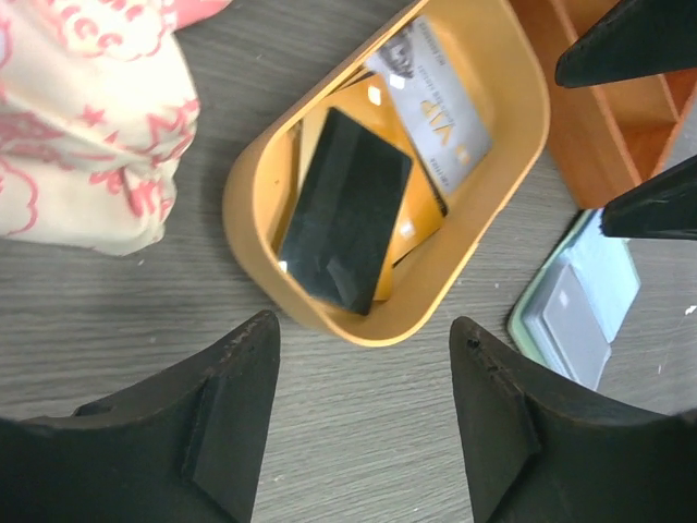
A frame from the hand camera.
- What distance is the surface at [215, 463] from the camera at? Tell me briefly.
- The camera is 3.4 inches from the surface at [215, 463].
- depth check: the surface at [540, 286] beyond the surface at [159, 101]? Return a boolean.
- True
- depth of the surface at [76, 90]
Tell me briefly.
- It's 4.5 inches away.
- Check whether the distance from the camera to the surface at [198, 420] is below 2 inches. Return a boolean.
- False
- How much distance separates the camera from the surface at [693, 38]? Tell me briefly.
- It's roughly 6.9 inches from the lens.
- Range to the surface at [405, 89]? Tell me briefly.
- Roughly 9.6 inches from the viewpoint.
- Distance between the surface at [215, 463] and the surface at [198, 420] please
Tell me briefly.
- Looks like 0.5 inches.
